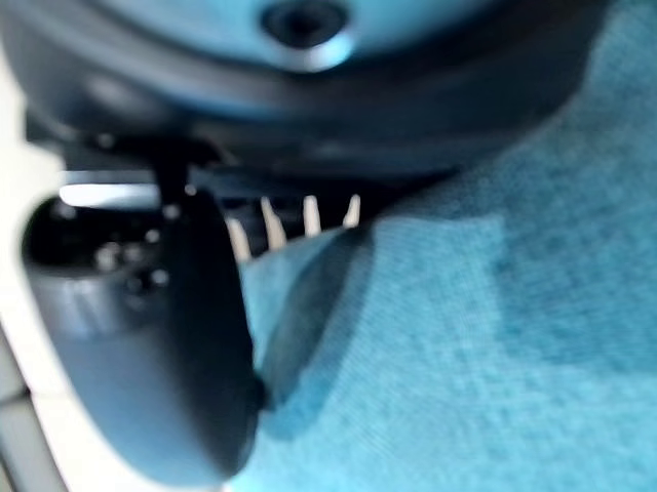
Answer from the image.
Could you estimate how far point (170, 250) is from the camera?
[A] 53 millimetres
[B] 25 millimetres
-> [A] 53 millimetres
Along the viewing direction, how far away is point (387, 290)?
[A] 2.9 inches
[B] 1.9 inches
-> [A] 2.9 inches
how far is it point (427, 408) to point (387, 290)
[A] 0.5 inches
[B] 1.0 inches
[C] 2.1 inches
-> [B] 1.0 inches
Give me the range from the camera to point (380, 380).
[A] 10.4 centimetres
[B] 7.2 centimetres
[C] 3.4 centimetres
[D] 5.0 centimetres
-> [B] 7.2 centimetres
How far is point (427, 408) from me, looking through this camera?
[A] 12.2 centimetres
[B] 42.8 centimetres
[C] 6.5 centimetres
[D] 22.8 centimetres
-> [C] 6.5 centimetres
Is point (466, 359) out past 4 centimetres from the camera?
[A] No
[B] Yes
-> [B] Yes
